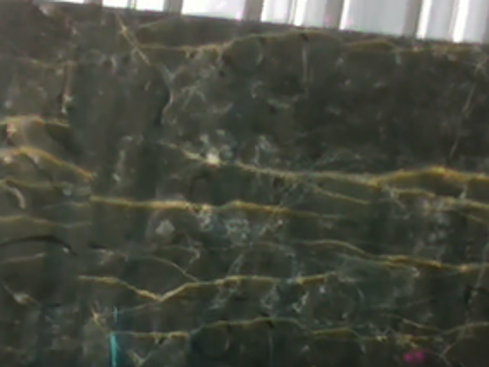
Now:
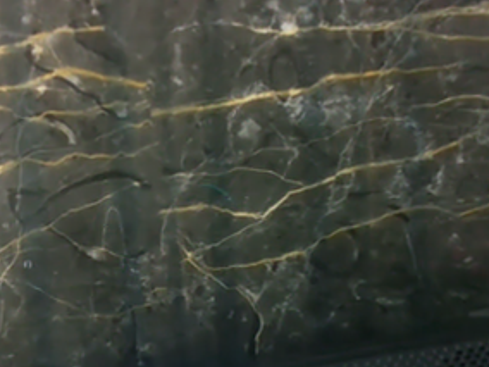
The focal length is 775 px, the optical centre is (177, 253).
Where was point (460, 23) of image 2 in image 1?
[344, 186]
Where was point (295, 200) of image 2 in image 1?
[189, 292]
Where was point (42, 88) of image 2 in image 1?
[8, 159]
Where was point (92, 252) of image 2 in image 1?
[17, 296]
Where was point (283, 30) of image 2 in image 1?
[207, 158]
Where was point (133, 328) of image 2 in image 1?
[36, 364]
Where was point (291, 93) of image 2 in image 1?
[204, 208]
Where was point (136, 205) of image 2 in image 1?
[62, 267]
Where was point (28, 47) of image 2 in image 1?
[5, 126]
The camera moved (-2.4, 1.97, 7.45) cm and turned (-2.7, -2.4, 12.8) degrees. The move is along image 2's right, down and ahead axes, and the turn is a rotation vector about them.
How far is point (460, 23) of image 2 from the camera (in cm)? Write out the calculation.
In image 1: (344, 186)
Lens distortion: small
With the camera's turn undone = (344, 186) rotated by (2.7, 2.4, -12.8) degrees = (356, 109)
Disparity in x = 356 - 460 = -104 px
Pixels from centre = 356 - 177 = 179 px
Depth = (focal length * move right - pixels from centre * move ahead) / disparity = (775 * (-2.4) - 179 * 7.45) / (-104) = (-1860 - 1333.55) / (-104) = -3193.55 / (-104) = 30.7 cm
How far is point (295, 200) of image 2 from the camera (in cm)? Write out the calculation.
In image 1: (189, 292)
Lens distortion: small
With the camera's turn undone = (189, 292) rotated by (2.7, 2.4, -12.8) degrees = (226, 249)
Disparity in x = 226 - 295 = -69 px
Pixels from centre = 226 - 177 = 49 px
Depth = (focal length * move right - pixels from centre * move ahead) / disparity = (775 * (-2.4) - 49 * 7.45) / (-69) = (-1860 - 365.05) / (-69) = -2225.05 / (-69) = 32.2 cm
